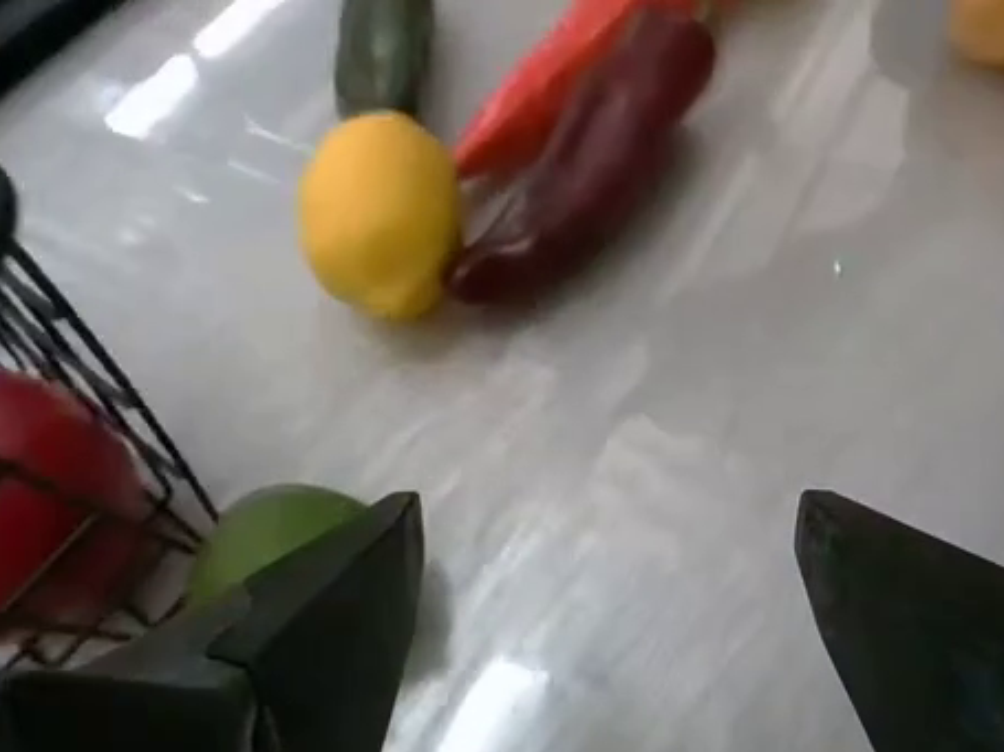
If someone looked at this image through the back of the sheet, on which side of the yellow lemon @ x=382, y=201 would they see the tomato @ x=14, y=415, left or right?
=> right
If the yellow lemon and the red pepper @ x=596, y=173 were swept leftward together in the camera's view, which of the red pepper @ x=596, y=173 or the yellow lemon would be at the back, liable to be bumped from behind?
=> the red pepper
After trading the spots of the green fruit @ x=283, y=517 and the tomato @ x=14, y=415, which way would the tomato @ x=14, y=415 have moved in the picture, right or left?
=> right
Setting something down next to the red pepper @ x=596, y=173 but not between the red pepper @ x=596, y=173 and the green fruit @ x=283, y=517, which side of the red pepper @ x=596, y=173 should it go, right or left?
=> right
